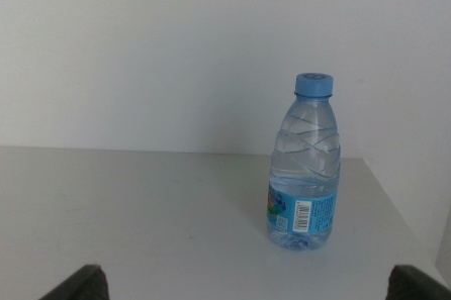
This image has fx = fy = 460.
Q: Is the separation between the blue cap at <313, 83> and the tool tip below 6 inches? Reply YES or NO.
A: NO.
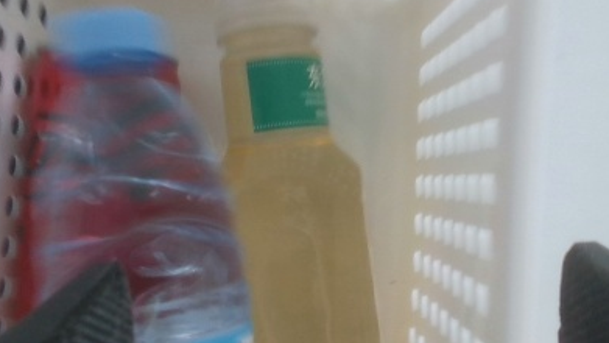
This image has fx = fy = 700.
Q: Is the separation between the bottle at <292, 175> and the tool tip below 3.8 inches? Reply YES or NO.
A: NO.
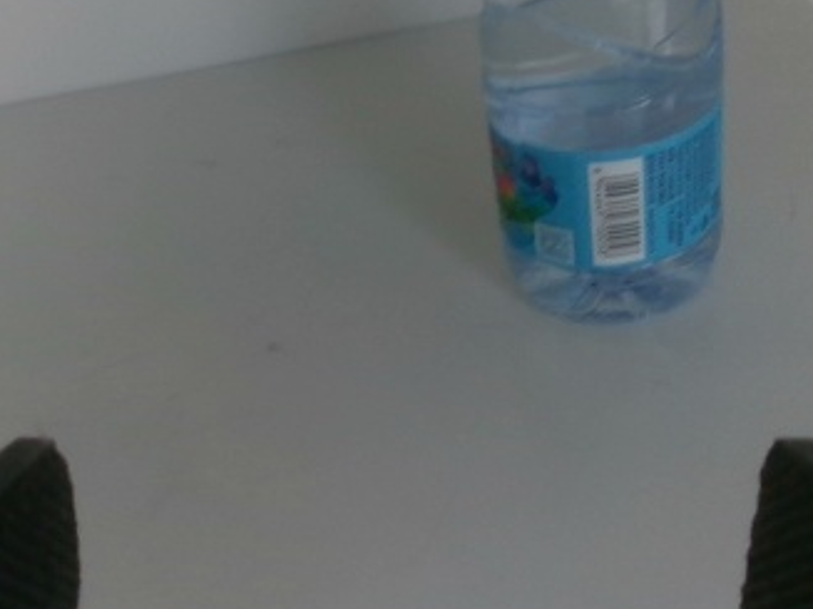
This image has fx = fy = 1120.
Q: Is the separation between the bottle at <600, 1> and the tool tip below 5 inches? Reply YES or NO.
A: NO.
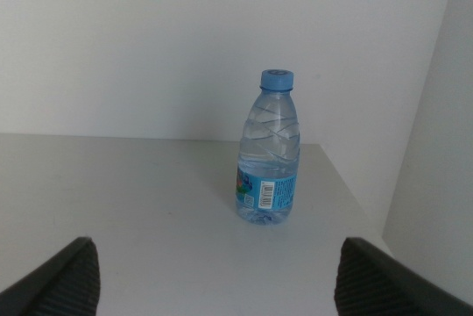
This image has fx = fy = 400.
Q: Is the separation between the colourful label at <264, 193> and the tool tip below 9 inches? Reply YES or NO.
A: NO.
